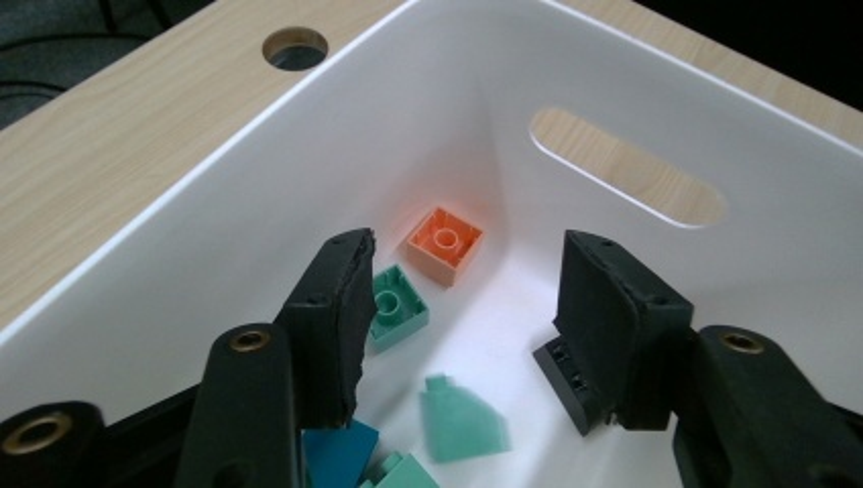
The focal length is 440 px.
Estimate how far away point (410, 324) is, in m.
0.222
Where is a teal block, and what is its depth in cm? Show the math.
Position in the image: (463, 423)
Opposite edges: (424, 421), (492, 409)
Apparent size = √((492 - 424)² + (421 - 409)²) = 69 px
Actual size ≈ 3.5 cm
Distance = focal length × actual size / apparent size = 440 × 3.5 / 69 = 22.3 cm
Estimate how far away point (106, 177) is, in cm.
27.1
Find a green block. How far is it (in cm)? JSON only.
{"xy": [404, 468], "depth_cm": 18.1}
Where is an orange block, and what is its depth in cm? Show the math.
Position in the image: (444, 238)
Opposite edges: (424, 274), (458, 218)
Apparent size = √((458 - 424)² + (274 - 218)²) = 66 px
Actual size ≈ 3.7 cm
Distance = focal length × actual size / apparent size = 440 × 3.7 / 66 = 24.7 cm
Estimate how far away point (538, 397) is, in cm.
23.0
